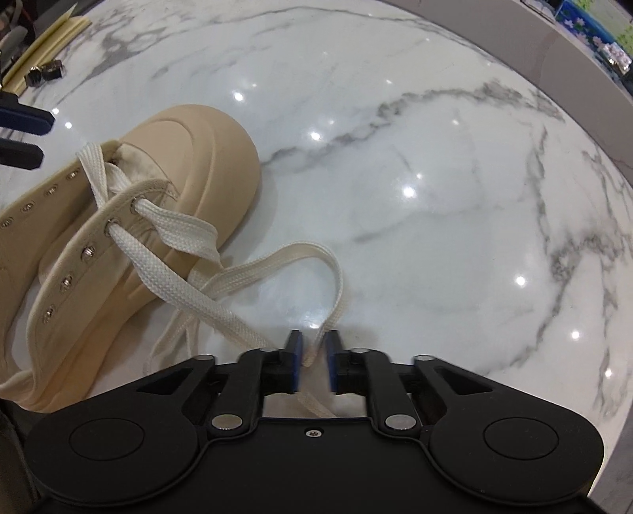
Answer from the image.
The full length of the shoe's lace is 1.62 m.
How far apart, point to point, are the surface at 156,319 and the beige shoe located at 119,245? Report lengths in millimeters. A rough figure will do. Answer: 80
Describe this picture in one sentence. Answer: A black robot gripper is close to the loose white laces of a beige shoe resting on a shiny white surface with grey marbling.
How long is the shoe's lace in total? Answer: The shoe's lace is 1.62 m long in total.
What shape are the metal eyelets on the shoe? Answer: Small and round
